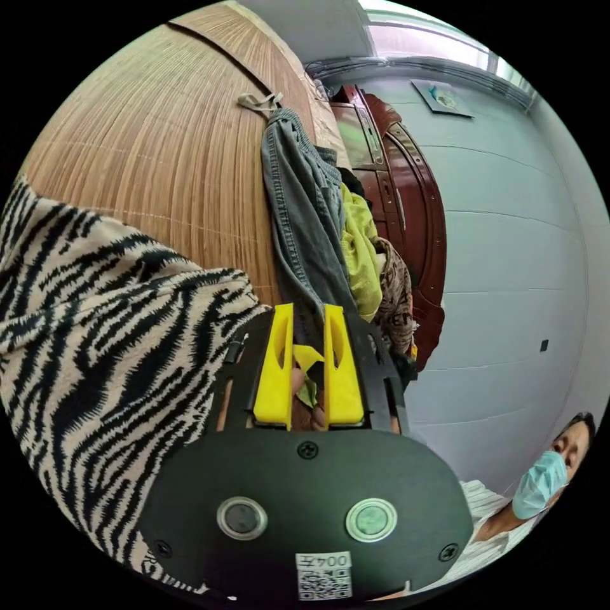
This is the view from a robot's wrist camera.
**For this photo, is pixel <417, 168> or pixel <218, 177> closer to the camera?**
pixel <218, 177>

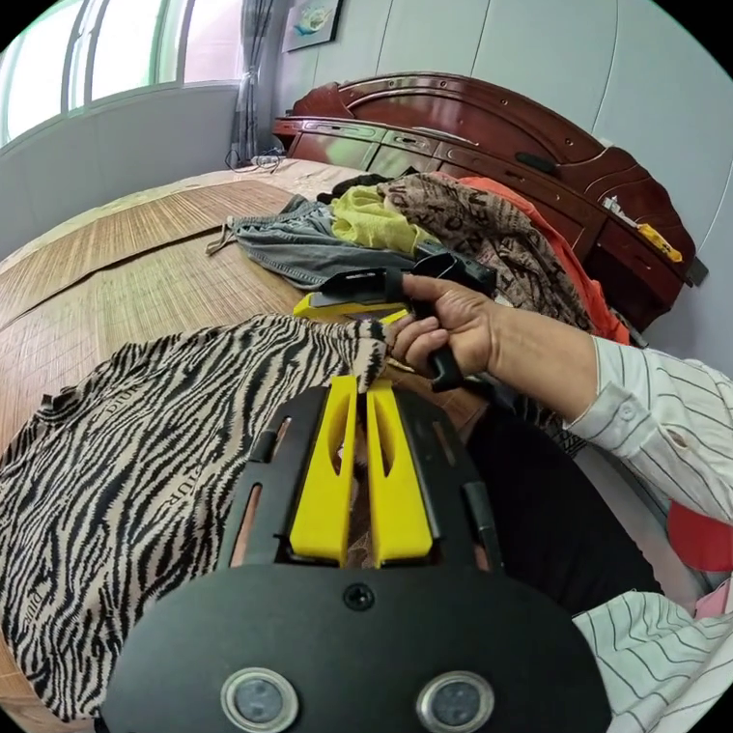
**For this photo, is pixel <364, 155> or pixel <166, 387> closer to the camera?**
pixel <166, 387>

